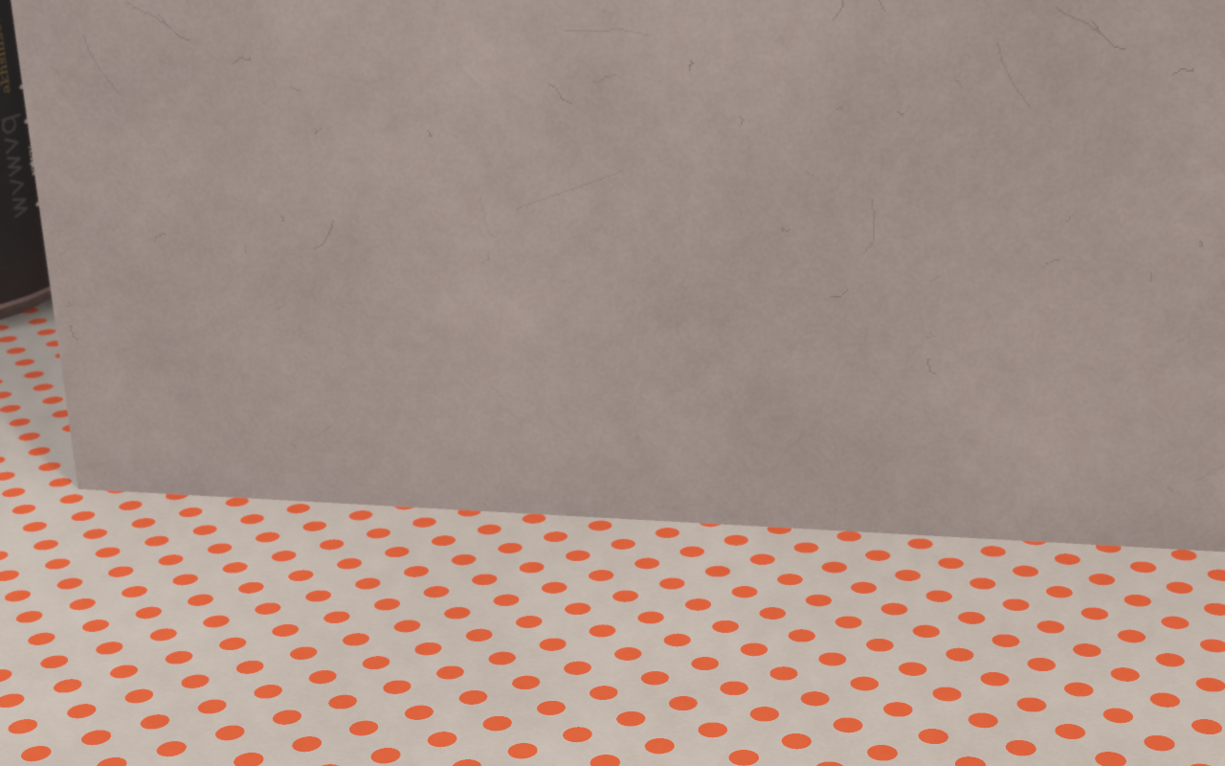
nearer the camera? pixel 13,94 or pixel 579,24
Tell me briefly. In the depth comparison of pixel 13,94 and pixel 579,24, the closer one is pixel 579,24.
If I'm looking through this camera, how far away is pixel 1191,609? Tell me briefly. The camera sees pixel 1191,609 at a depth of 31.5 cm.
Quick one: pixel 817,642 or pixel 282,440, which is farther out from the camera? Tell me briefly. Given pixel 282,440 and pixel 817,642, the farther one from the lens is pixel 282,440.
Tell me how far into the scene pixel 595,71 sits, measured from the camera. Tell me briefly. The z-distance from the camera to pixel 595,71 is 32.4 cm.
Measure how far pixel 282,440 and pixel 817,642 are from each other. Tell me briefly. The 3D distance between pixel 282,440 and pixel 817,642 comes to 10.6 cm.
